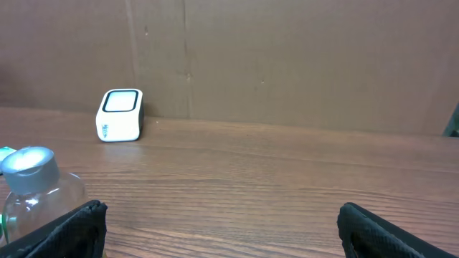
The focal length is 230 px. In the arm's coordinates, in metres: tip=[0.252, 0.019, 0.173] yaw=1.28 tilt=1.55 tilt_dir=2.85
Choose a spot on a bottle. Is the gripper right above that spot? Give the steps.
Bottle: pixel (32, 190)
Going straight down, the gripper lands: below the image
Gap right in the image ≈ -0.143 m
Gap up in the image ≈ 0.062 m
Image right, in the arm's axes = (cos(yaw), sin(yaw)) = (cos(1.28), sin(1.28)) = (0.287, 0.958)
Image up, in the arm's axes = (-sin(yaw), cos(yaw)) = (-0.958, 0.287)
Move = gap right × image right + gap up × image up = -0.143 × (0.287, 0.958) + 0.062 × (-0.958, 0.287) = (-0.100, -0.119) m
Target = tip + move = (0.252, 0.019) + (-0.100, -0.119) = (0.152, -0.100) m
Distance to move = √((-0.100)² + (-0.119)²) = 0.155 m
Lined up (within 0.02 m)? 0.155 ≥ 0.02, so no
